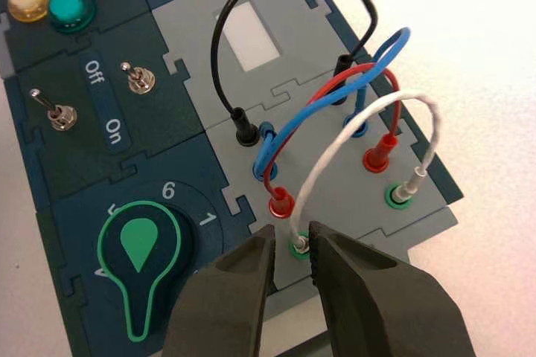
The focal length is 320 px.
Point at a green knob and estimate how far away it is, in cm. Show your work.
Pixel: (139, 246)
Edges: (112, 280), (179, 255)
Size in the image = sqrt((179 - 112)**2 + (280 - 255)**2) = 72 px
Physical size ~ 3.4 cm
Distance from the camera = focal length * physical size / size in the image = 320 * 3.4 / 72 = 15.1 cm
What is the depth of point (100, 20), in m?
0.213
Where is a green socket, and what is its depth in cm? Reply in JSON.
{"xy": [399, 196], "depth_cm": 15.8}
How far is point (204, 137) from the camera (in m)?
0.184
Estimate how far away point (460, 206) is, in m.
0.247
